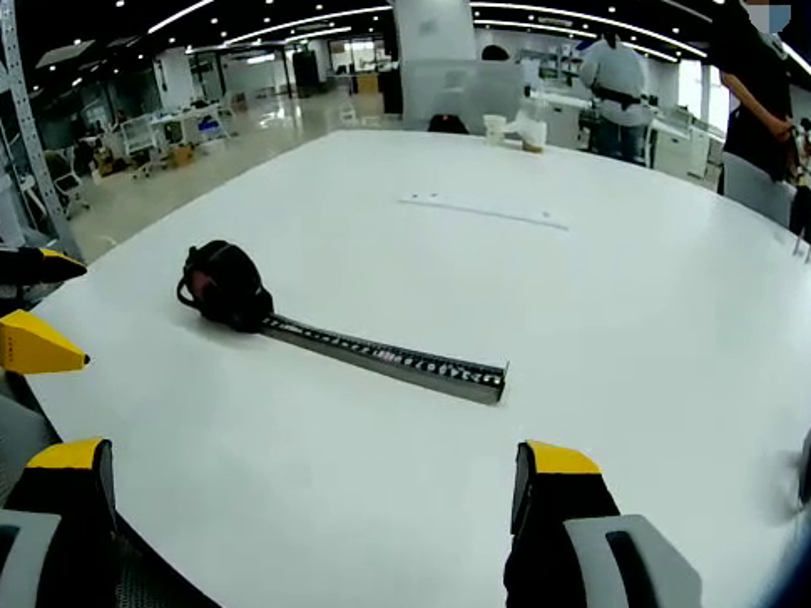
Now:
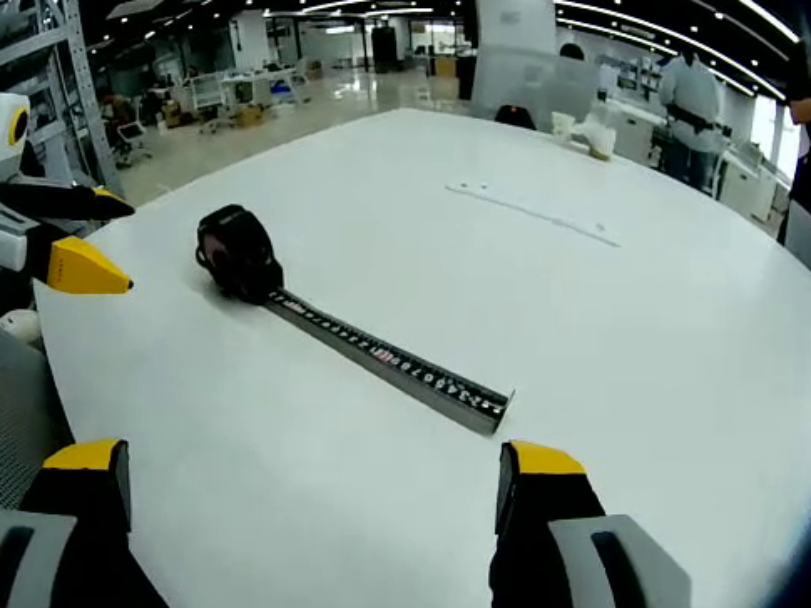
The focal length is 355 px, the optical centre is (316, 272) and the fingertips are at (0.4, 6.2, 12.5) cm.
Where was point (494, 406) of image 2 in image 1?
[494, 378]
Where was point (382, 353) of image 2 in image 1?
[384, 354]
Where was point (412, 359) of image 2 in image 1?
[412, 355]
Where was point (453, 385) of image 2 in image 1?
[454, 368]
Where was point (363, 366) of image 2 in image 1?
[367, 369]
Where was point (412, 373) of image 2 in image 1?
[415, 366]
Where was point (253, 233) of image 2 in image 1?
[241, 265]
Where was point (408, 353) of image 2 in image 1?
[408, 350]
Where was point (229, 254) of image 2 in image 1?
[220, 287]
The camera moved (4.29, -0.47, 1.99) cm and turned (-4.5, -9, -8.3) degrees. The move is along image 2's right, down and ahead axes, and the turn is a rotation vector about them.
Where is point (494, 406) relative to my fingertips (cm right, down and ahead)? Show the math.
In image 1: (494, 378)
Lens distortion: large, but it has little effect on this depth
Without the rotation = (494, 378) rotated by (4.5, 9, 8.3) degrees = (547, 387)
Shift in x = 547 - 494 = 53 px
Pixels from centre = 547 - 316 = 231 px
Depth = (focal length · move right - pixels from centre · move ahead) / shift = (355 · 4.29 - 231 · 1.99) / 53 = (1522.95 - 459.69) / 53 = 1063.26 / 53 = 20.1 cm
Right of the camera ≈ 11.8 cm
Down from the camera ≈ 8.8 cm
Offset = (right, down, depth) - fingertips = (11.8, 8.8, 20.1) - (0.4, 6.2, 12.5) = (11.4, 2.6, 7.6) cm
If I closed now, would that point be between the fingertips? no
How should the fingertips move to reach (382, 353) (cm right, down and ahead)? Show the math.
In image 1: (384, 354)
Lens distortion: small
Without the rotation = (384, 354) rotated by (4.5, 9, 8.3) degrees = (431, 341)
Shift in x = 431 - 382 = 49 px
Pixels from centre = 431 - 316 = 115 px
Depth = (focal length · move right - pixels from centre · move ahead) / shift = (355 · 4.29 - 115 · 1.99) / 49 = (1522.95 - 228.85) / 49 = 1294.1 / 49 = 26.4 cm
Right of the camera = (x - centre x) · depth / focal length = (382 - 316) · 26.4 / 355 = 4.9 cm
Down from the camera = (y - centre y) · depth / focal length = (353 - 272) · 26.4 / 355 = 6.0 cm
Offset = (right, down, depth) - fingertips = (4.9, 6.0, 26.4) - (0.4, 6.2, 12.5) = (4.5, -0.2, 13.9) cm
If I closed now, would that point be between the fingertips? no
